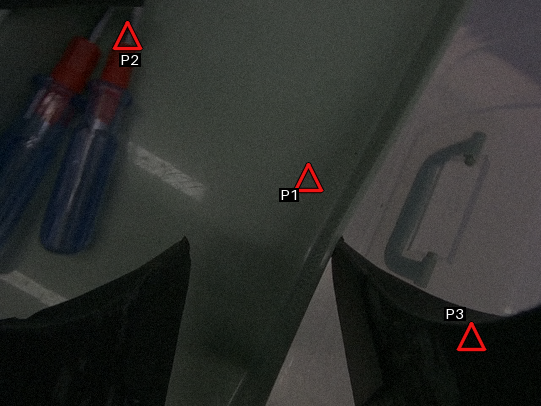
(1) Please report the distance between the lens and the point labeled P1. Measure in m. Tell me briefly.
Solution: It's 0.182 metres away.
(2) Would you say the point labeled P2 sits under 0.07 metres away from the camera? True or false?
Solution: False
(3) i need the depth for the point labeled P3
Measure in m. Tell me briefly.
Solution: 0.045 metres or so.
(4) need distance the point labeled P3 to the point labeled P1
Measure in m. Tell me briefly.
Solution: ~0.141 metres
